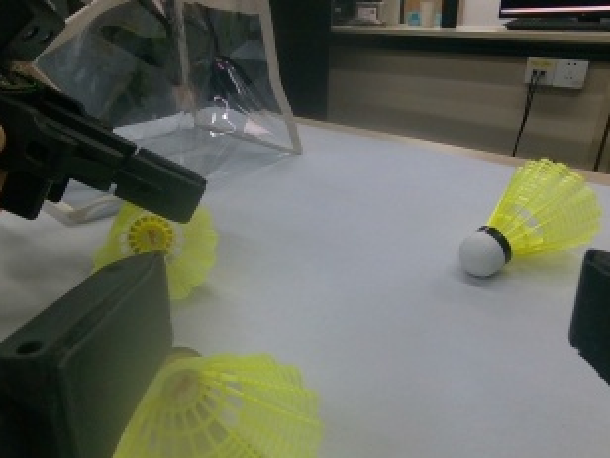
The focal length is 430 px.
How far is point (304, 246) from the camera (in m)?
0.295
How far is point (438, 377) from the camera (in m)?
0.190
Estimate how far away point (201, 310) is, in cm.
23.5
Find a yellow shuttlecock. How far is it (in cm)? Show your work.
Position in the image: (547, 213)
Opposite edges: (479, 228), (592, 191)
Apparent size = √((592 - 479)² + (228 - 191)²) = 119 px
Physical size ≈ 6.9 cm
Distance = focal length · physical size / apparent size = 430 · 6.9 / 119 = 24.9 cm
